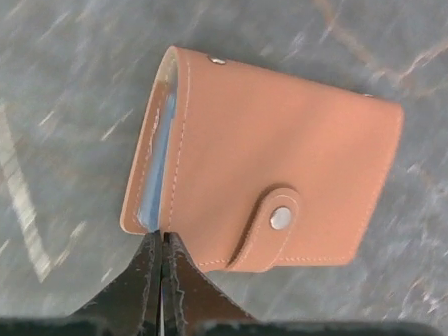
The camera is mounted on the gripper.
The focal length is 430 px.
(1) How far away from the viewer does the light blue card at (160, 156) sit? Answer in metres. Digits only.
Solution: 0.15
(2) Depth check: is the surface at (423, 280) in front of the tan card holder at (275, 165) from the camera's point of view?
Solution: no
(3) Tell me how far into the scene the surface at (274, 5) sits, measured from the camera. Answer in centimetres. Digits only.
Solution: 17
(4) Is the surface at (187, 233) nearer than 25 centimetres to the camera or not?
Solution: yes
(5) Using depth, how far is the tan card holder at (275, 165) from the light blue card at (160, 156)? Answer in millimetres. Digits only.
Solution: 45
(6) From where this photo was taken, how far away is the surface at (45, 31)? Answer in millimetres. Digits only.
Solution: 137
